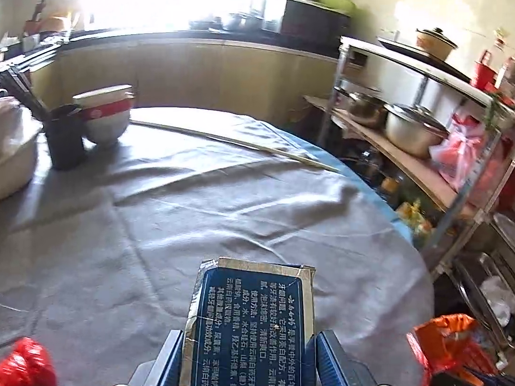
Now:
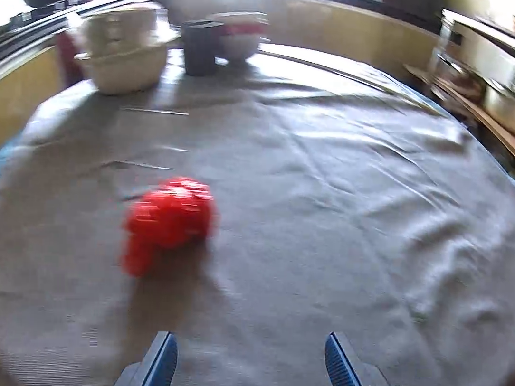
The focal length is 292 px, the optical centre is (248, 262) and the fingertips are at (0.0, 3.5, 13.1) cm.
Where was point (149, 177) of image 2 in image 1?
[10, 321]
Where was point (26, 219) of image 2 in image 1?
out of view
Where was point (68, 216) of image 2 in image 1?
out of view
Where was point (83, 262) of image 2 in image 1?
out of view
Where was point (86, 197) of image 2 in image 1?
out of view
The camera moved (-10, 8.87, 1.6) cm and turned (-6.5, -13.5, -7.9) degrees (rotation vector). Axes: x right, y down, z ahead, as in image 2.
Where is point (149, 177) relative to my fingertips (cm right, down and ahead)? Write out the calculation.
Match in image 1: (10, 321)
Lens distortion: too large to triangulate
Depth ≈ 27.7 cm
Right of the camera ≈ -10.2 cm
Down from the camera ≈ -8.6 cm
Offset = (right, down, depth) - fingertips = (-10.2, -8.6, 27.7) - (0.0, 3.5, 13.1) = (-10.2, -12.1, 14.6) cm
Would closing now pinch that exact spot? no
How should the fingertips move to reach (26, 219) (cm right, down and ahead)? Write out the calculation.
Match in image 1: out of view, so can't triangulate
Depth ≈ 23.9 cm
Right of the camera ≈ -23.3 cm
Down from the camera ≈ -4.5 cm
Offset = (right, down, depth) - fingertips = (-23.3, -4.5, 23.9) - (0.0, 3.5, 13.1) = (-23.3, -8.0, 10.8) cm
Would closing now pinch that exact spot? no
